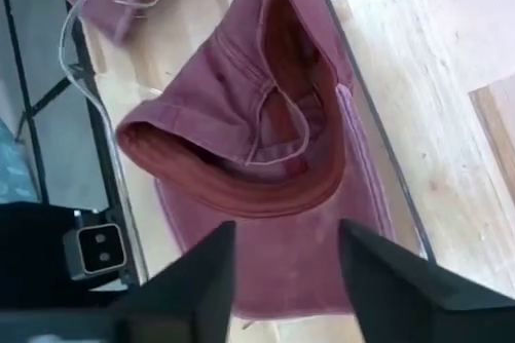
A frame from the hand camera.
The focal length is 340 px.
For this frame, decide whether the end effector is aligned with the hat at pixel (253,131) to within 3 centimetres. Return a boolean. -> true
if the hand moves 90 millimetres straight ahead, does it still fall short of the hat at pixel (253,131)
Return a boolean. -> true
